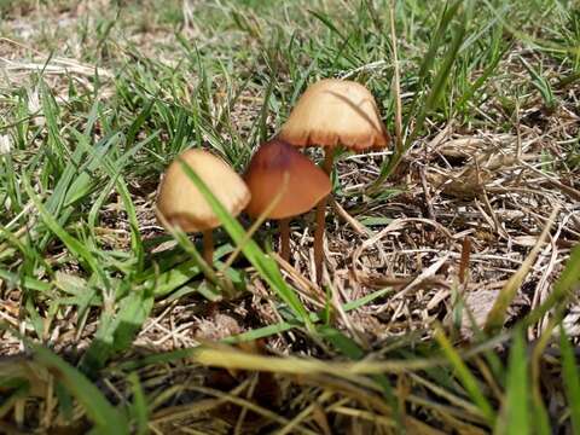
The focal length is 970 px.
> I'm about to grab the mushroom at [335, 129]. How wide is it?
A) 1cm
B) 2cm
B)
> What distance is the mushroom stem at [322, 220] from the camera at?
A) 10cm
B) 21cm
C) 43cm
D) 5cm
B)
> Check the length of the mushroom at [335, 129].
A) 4cm
B) 2cm
A)
